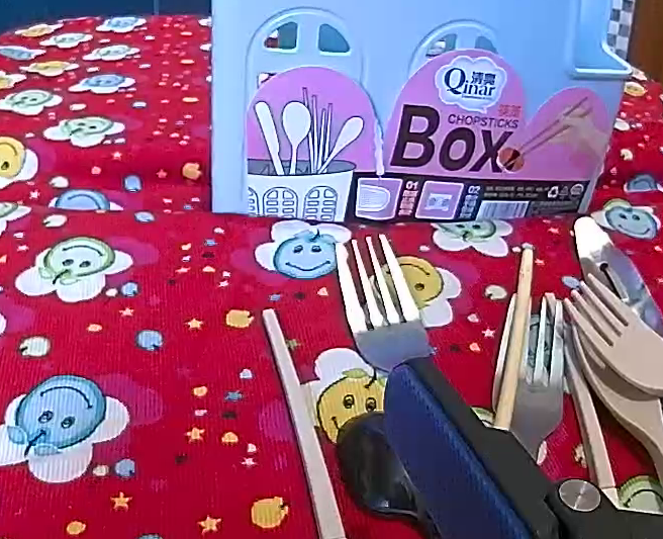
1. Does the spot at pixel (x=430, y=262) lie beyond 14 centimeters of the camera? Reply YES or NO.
YES
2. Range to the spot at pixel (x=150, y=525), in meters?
Its depth is about 0.139 meters.
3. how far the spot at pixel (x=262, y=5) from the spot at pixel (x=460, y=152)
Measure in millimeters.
That's roughly 99 millimeters.
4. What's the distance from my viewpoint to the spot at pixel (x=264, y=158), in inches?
Somewhere near 9.5 inches.
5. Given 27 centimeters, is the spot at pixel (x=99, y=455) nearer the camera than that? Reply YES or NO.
YES
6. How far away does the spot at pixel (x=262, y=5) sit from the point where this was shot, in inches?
Close to 8.1 inches.
